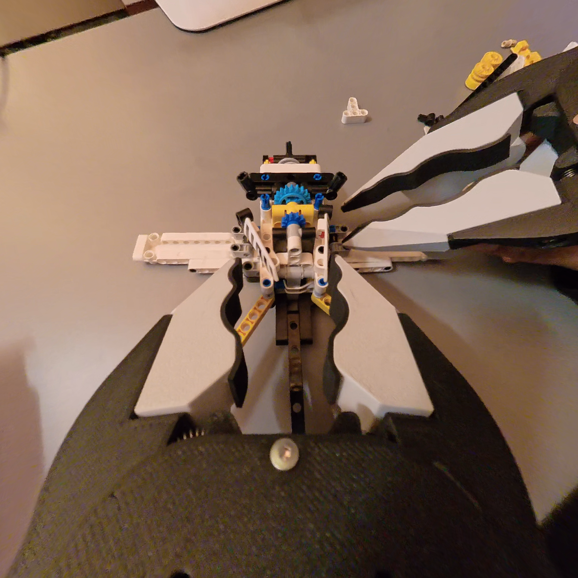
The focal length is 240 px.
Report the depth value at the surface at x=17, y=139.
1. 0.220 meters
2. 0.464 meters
1.
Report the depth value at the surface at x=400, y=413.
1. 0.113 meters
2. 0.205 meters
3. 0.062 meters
3.
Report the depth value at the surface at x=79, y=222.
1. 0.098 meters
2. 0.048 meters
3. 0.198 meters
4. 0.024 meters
3.
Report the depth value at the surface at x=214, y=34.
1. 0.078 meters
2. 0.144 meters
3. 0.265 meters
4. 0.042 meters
3.
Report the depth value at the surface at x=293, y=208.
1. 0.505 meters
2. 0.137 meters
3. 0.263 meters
2.
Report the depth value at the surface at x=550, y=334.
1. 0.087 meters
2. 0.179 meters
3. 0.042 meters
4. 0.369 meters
2.
